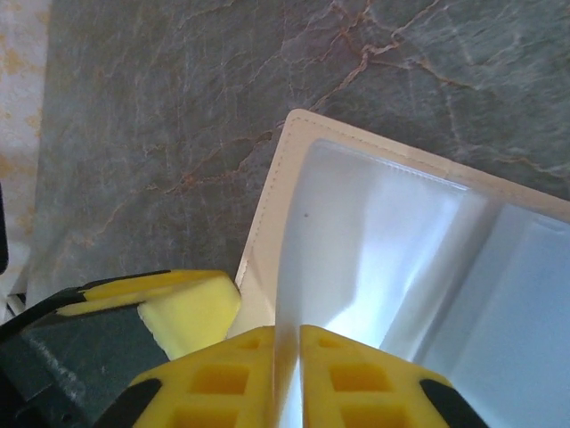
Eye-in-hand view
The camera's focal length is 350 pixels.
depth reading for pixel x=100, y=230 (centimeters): 28.9
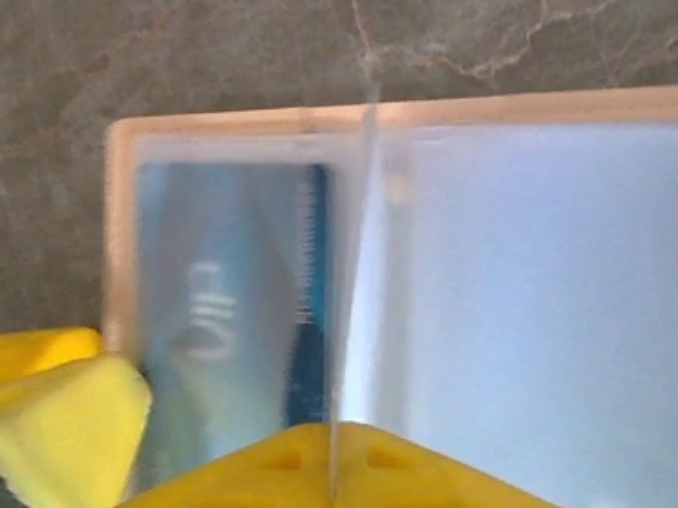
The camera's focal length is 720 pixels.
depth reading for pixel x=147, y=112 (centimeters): 18.1
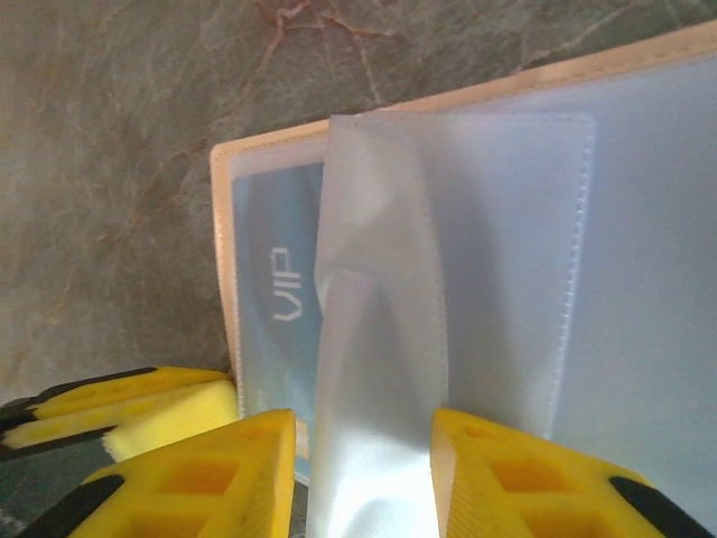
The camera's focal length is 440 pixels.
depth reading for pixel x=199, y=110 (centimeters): 16.6
